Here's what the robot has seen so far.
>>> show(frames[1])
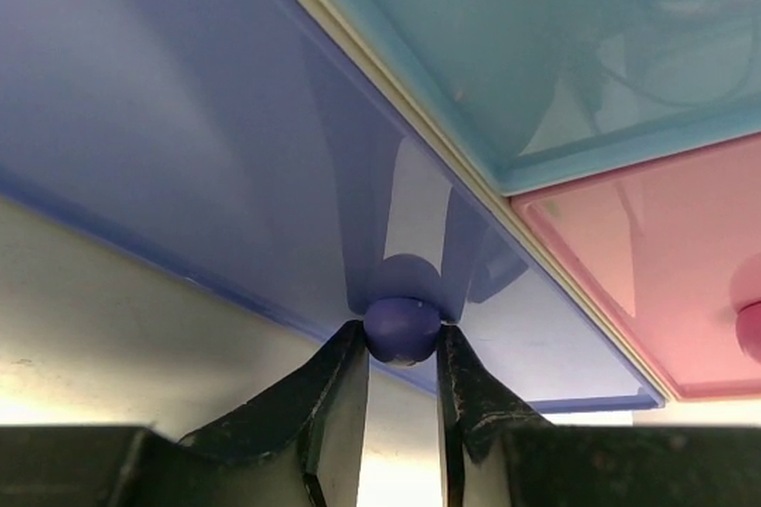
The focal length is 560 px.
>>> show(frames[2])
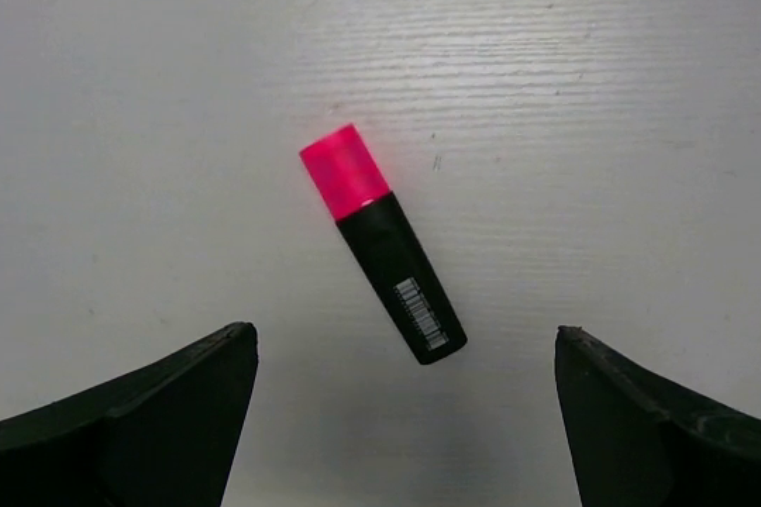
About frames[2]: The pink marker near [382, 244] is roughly 1.0 inches across.
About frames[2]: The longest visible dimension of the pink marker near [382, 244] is 4.1 inches.
